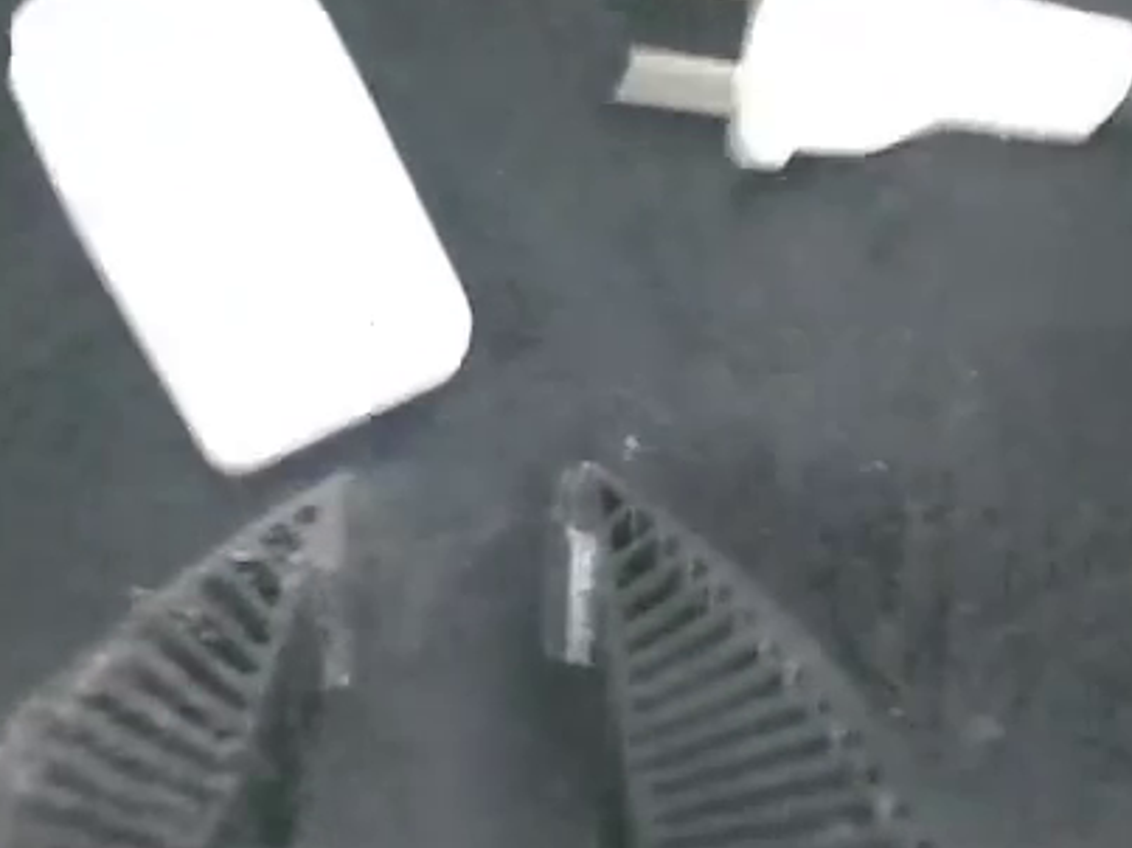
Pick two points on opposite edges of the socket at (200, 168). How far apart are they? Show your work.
Actual size ≈ 3.3 cm
Edges: (77, 230), (363, 87)
Size in pixels = √((363 - 77)² + (230 - 87)²) = 320 px
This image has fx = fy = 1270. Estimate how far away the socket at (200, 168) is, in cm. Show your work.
Depth = focal length · actual size / size in pixels = 1270 · 3.3 / 320 = 13.1 cm
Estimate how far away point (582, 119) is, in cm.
14.2
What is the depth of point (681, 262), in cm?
14.6
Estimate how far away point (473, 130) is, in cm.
14.1
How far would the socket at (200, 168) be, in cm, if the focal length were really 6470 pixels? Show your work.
Depth = focal length · actual size / size in pixels = 6470 · 3.3 / 320 = 66.7 cm
